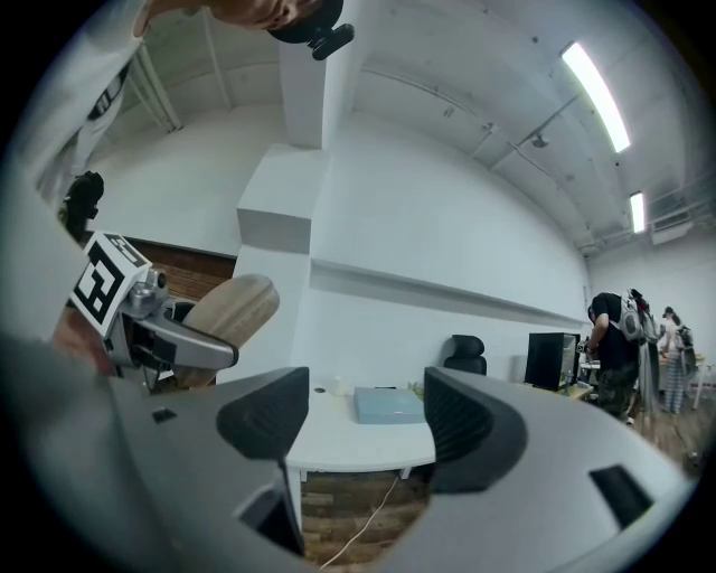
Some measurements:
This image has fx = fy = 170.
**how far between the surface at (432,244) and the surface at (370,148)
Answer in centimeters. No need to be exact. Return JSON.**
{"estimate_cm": 94}

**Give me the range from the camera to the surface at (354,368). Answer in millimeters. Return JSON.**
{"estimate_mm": 1025}

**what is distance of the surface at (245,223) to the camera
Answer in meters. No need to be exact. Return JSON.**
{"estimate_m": 0.76}

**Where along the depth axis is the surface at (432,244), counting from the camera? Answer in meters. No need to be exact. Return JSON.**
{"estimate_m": 1.11}

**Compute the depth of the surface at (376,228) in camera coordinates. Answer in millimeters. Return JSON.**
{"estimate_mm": 1039}

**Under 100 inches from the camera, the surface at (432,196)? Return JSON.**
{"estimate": true}

